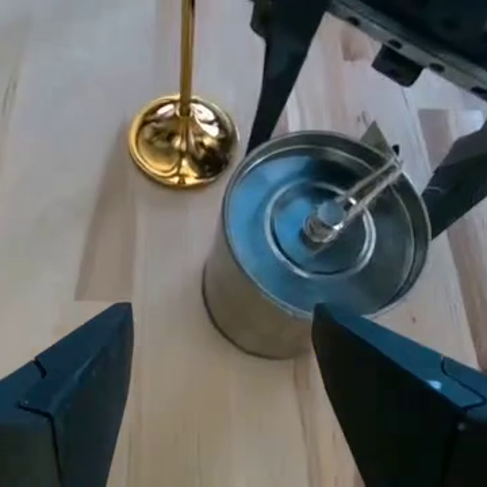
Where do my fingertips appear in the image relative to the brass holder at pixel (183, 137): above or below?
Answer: The fingertips appear below the brass holder at pixel (183, 137) in the image.
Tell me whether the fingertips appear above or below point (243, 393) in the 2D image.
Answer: The fingertips appear above point (243, 393) in the 2D image.
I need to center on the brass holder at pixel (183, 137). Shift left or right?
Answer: Horizontally, the brass holder at pixel (183, 137) is offset from the gripper to the left.
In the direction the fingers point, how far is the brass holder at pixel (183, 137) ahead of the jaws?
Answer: Looking down the gripper's axis, the fingertips are behind the brass holder at pixel (183, 137) by 17 centimetres.
